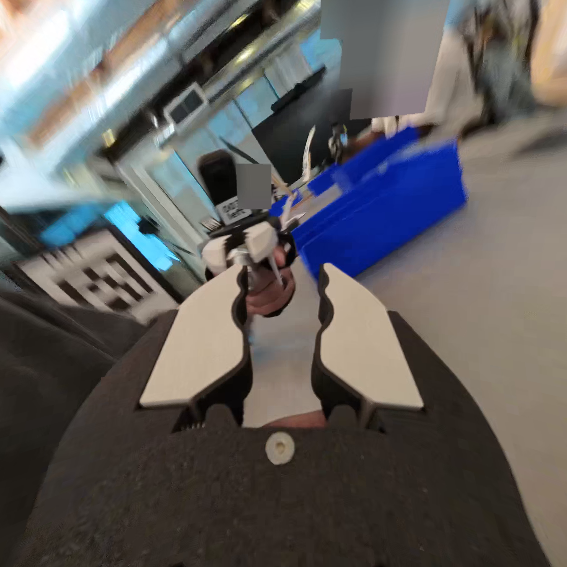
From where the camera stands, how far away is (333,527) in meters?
0.04

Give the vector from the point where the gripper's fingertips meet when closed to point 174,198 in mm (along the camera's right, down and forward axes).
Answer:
(-2270, -1746, 4792)

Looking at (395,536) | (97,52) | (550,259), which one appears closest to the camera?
(395,536)

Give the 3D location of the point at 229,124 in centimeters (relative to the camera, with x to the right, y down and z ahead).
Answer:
(-104.3, -306.6, 457.8)

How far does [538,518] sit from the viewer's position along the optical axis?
0.371 feet

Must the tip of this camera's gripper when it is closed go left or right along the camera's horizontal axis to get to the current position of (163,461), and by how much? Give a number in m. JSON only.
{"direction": "left", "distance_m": 0.023}

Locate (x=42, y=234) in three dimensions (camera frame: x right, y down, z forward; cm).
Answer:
(-361.8, -73.2, 356.5)

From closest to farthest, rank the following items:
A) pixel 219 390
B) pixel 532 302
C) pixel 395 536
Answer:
1. pixel 395 536
2. pixel 219 390
3. pixel 532 302

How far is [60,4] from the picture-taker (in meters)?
1.81

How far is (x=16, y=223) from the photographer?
126.2 cm

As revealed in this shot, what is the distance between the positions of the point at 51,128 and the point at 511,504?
468.4 centimetres

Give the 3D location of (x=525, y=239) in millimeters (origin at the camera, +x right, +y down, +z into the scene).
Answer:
(262, -48, 257)

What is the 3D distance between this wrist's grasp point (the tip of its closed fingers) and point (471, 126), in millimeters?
1268

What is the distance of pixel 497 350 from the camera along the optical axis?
184 mm

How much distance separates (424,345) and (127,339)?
0.44 metres

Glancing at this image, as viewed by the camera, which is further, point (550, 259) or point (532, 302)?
point (550, 259)

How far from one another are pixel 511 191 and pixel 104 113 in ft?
12.36

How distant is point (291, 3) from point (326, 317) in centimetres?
564.0

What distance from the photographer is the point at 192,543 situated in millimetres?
38

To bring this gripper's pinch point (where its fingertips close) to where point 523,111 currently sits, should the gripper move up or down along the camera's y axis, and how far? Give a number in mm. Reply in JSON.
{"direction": "up", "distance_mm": 679}

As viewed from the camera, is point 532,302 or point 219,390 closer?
point 219,390

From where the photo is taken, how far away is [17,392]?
259 mm

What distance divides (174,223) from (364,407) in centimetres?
553.8

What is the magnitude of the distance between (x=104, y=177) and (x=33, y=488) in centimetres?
495.5

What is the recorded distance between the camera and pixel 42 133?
2.98 meters

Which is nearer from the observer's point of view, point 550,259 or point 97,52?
point 550,259

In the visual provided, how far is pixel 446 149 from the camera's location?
0.38 m
